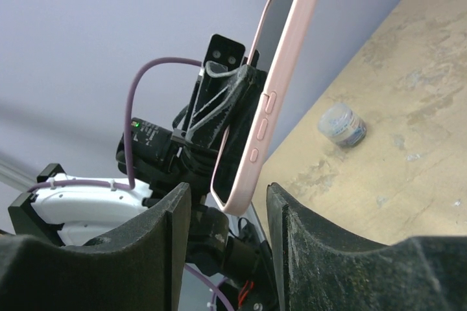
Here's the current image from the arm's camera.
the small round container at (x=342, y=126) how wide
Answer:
The small round container at (x=342, y=126) has a width of 2.8 inches.
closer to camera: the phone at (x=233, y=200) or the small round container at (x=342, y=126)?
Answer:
Depth-wise, of the phone at (x=233, y=200) and the small round container at (x=342, y=126), the nearer is the phone.
